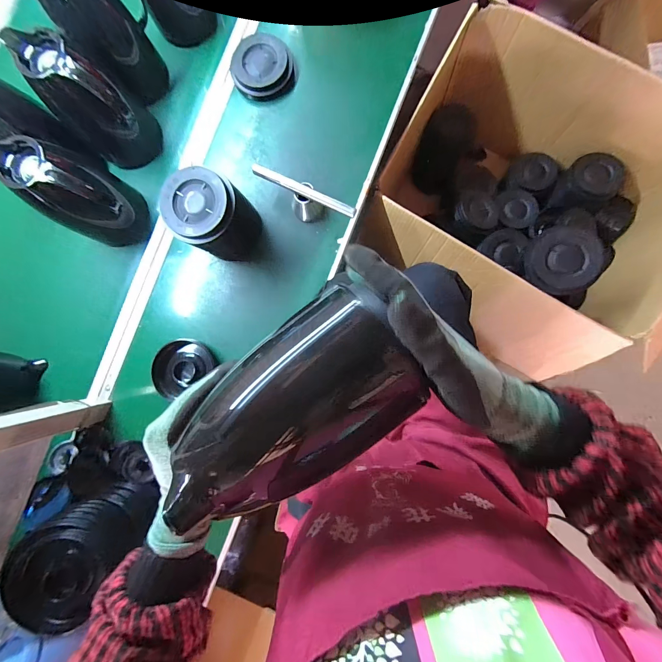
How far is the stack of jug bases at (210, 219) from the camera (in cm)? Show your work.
Endpoints: (161, 189), (260, 239)
Actual span ≈ 19.7 cm
Span in the image = √((260 - 161)² + (239 - 189)²) = 111 px
Focal length ≈ 310 px
Depth = focal length · actual span / span in the image = 310 · 19.7 / 111 = 55.0 cm
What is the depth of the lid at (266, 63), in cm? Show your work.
Endpoints: (262, 33), (262, 101)
Actual span ≈ 13.6 cm
Span in the image = 101 - 33 = 68 px
Depth = focal length · actual span / span in the image = 310 · 13.6 / 68 = 62.0 cm
